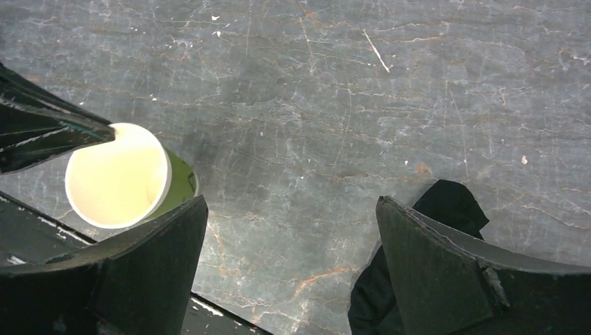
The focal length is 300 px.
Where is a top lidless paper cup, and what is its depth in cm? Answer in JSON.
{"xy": [129, 181], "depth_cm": 29.1}
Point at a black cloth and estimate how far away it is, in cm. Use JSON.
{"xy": [446, 204], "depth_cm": 33.4}
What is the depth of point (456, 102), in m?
0.387
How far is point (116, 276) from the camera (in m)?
0.074
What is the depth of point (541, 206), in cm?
36.5
